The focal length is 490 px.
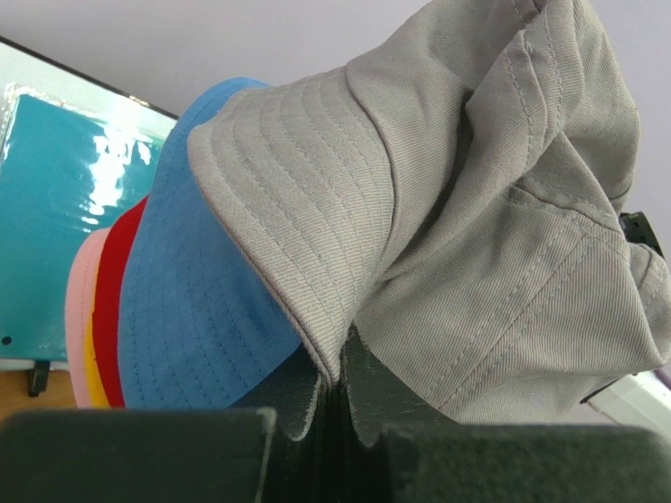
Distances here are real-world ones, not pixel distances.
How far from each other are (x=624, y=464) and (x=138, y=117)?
1.903 feet

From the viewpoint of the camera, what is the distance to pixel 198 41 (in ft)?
1.915

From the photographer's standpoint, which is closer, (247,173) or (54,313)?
(247,173)

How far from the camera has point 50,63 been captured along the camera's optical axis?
0.474m

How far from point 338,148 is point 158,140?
47.3 cm

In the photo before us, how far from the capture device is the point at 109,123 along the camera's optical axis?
1.644 feet

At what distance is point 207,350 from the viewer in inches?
5.65

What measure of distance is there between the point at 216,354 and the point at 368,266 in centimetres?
5.5

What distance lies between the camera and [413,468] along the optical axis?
0.103 ft

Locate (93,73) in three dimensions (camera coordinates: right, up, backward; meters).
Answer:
(-0.271, 0.199, -0.543)

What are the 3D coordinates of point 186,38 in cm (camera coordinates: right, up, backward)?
(-17.4, 24.9, -57.0)

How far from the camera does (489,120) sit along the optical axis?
0.450 ft

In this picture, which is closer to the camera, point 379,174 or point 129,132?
point 379,174

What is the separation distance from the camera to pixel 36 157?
44.7 cm

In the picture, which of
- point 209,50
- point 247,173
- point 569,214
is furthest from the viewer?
point 209,50

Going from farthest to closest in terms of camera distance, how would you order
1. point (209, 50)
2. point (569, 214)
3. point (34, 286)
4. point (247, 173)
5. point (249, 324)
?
point (209, 50)
point (34, 286)
point (569, 214)
point (249, 324)
point (247, 173)

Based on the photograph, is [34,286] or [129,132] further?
[129,132]

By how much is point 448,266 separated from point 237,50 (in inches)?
22.07

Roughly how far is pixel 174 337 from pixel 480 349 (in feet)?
0.315

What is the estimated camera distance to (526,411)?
0.165m

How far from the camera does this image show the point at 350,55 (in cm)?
74.8

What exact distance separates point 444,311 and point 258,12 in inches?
21.76

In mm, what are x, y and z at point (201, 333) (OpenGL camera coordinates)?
(-41, -25, -147)
